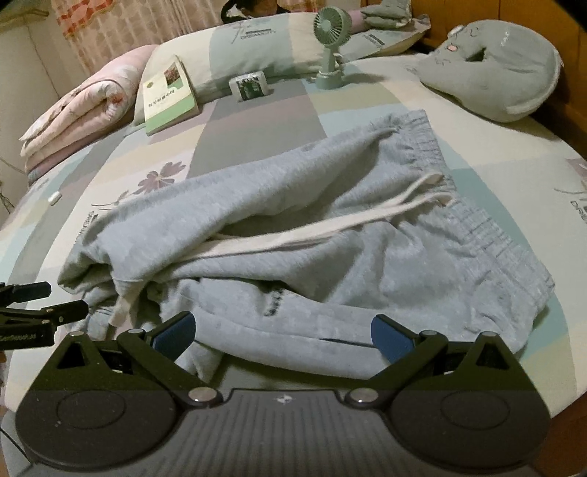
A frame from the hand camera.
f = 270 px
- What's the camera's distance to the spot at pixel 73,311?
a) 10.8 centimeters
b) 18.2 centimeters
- b)
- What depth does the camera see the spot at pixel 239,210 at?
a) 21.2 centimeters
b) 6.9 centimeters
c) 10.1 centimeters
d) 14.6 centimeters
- a)
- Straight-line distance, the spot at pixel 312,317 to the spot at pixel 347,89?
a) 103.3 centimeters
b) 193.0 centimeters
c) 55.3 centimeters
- c)
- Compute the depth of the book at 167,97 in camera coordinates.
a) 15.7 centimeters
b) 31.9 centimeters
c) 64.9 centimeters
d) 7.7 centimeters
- c)
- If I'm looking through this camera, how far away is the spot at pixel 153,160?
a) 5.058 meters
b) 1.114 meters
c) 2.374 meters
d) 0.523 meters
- d)
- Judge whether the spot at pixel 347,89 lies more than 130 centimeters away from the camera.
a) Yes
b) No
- b)
